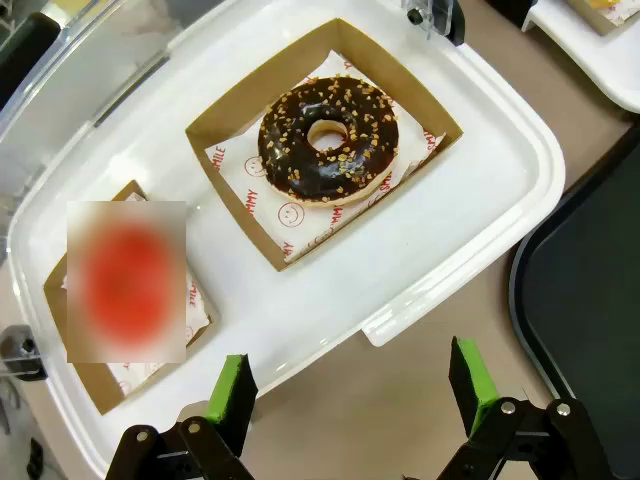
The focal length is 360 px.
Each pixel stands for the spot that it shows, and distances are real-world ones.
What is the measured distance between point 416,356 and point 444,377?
0.024m

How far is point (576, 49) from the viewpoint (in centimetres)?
20.4

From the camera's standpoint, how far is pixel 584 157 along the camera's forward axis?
0.710ft

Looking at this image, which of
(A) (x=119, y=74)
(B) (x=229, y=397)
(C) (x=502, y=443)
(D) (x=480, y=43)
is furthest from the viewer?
(A) (x=119, y=74)

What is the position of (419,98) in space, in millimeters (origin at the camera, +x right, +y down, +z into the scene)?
(67, -98, 223)

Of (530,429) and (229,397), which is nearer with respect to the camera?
(530,429)

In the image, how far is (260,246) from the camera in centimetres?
22.8

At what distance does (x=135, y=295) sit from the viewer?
23.5 cm

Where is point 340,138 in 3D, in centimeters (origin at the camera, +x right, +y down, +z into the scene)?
(1.4, -7.2, 23.5)

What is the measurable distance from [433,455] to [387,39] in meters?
0.315

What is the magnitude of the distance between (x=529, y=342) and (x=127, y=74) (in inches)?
15.16

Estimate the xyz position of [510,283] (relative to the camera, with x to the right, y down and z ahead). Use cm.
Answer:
(12.3, 2.5, 21.2)

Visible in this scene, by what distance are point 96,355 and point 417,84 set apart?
32.2cm

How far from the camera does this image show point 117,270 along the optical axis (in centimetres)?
24.0

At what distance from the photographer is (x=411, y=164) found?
0.725 feet

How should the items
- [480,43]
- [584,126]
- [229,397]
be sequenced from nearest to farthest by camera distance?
[229,397] < [584,126] < [480,43]

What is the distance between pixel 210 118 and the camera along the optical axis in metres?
0.245

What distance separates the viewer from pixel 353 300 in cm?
23.5

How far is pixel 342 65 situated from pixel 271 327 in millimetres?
199

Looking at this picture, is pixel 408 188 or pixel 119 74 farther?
pixel 119 74

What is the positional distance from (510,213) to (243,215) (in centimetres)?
17.2

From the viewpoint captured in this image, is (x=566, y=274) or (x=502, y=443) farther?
(x=566, y=274)

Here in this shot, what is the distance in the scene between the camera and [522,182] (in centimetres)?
21.7
